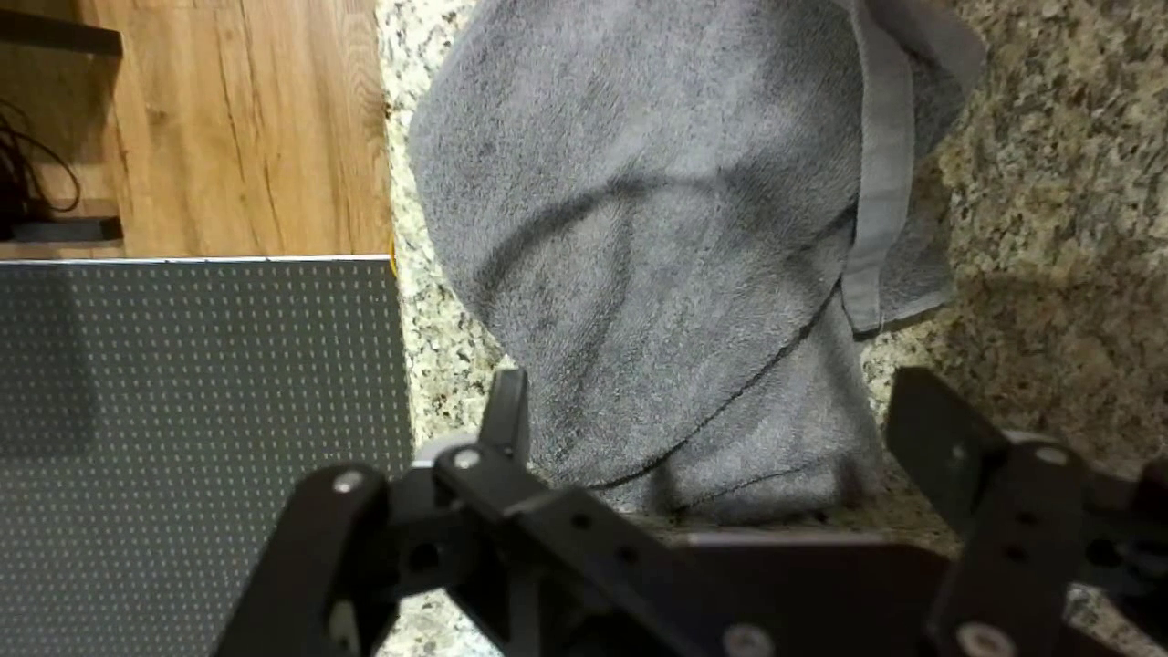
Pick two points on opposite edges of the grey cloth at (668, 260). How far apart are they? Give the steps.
Physical size ≈ 27.8 cm
Edges: (441, 260), (943, 260)
Size in pixels = 943 − 441 = 502 px
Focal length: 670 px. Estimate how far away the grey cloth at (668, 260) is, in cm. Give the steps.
Depth = focal length × physical size ÷ size in pixels = 670 × 27.8 ÷ 502 = 37.1 cm
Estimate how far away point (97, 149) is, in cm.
121.6
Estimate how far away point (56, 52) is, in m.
1.164
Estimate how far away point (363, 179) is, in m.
1.232
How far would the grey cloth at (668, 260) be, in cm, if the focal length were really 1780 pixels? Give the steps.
Depth = focal length × physical size ÷ size in pixels = 1780 × 27.8 ÷ 502 = 98.6 cm
